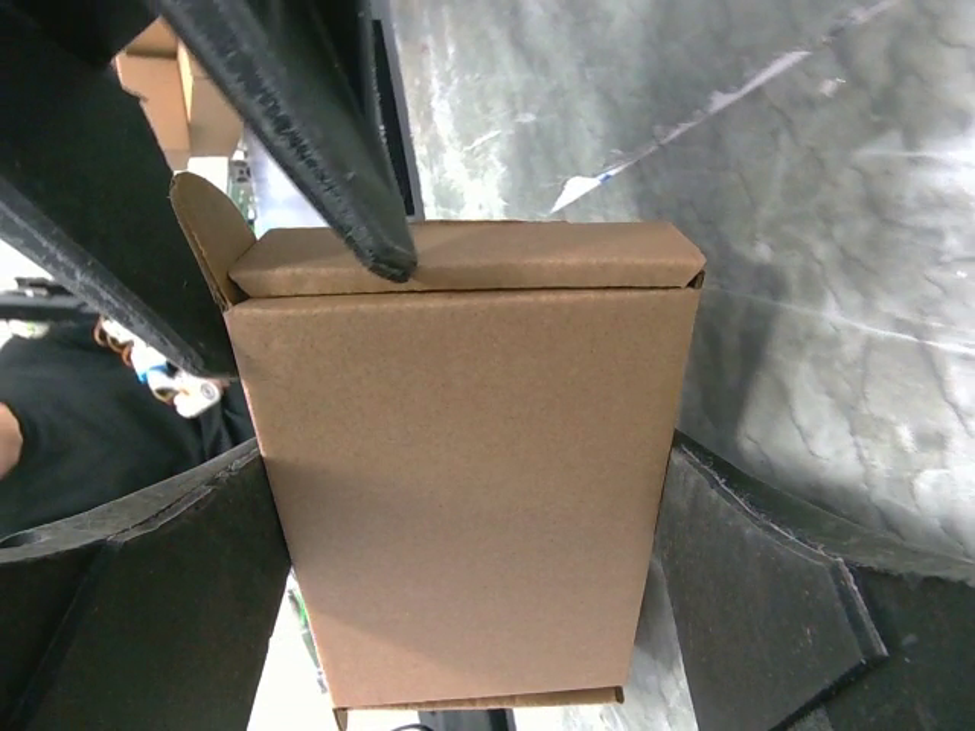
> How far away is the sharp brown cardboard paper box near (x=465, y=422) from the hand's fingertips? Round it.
Around 4 centimeters, I'd say.
